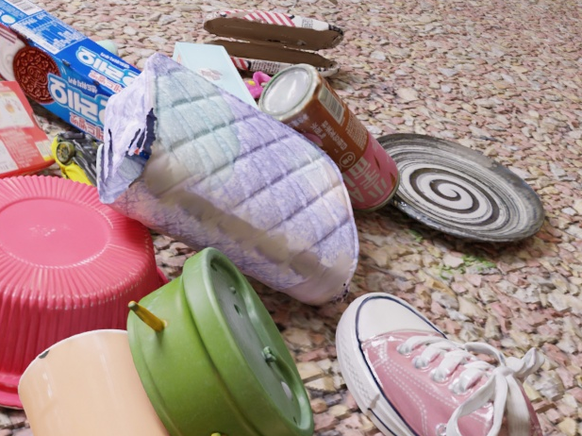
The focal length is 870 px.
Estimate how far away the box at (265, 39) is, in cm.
97.7
